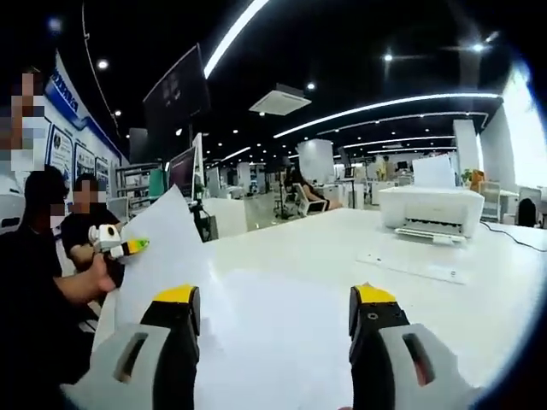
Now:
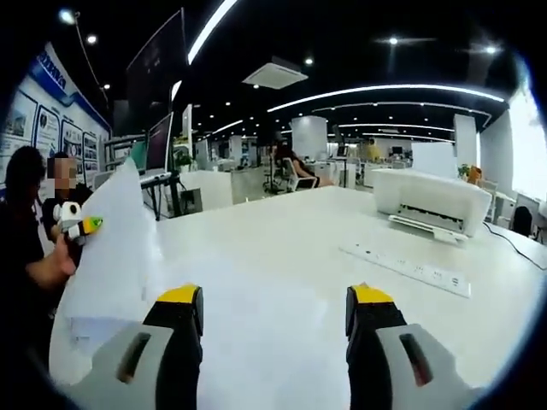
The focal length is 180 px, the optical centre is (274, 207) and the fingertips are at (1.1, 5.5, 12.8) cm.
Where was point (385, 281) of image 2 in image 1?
[393, 279]
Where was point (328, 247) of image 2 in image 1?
[341, 259]
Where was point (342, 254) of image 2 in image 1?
[354, 263]
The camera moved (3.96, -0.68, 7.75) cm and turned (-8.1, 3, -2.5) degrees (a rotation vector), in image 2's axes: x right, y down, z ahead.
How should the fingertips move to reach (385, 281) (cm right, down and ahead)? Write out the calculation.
In image 1: (393, 279)
Lens distortion: too large to triangulate
Estimated depth ≈ 22.7 cm
Right of the camera ≈ 17.5 cm
Down from the camera ≈ 11.7 cm
Offset = (right, down, depth) - fingertips = (17.5, 11.7, 22.7) - (1.1, 5.5, 12.8) = (16.4, 6.2, 9.9) cm
Between the fingers? no
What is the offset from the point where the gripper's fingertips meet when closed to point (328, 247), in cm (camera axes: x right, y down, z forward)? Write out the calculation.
In image 1: (341, 259)
Lens distortion: too large to triangulate
Estimated depth ≈ 35.4 cm
Right of the camera ≈ 11.3 cm
Down from the camera ≈ 8.3 cm
Offset = (right, down, depth) - fingertips = (11.3, 8.3, 35.4) - (1.1, 5.5, 12.8) = (10.2, 2.8, 22.6) cm
Between the fingers? no
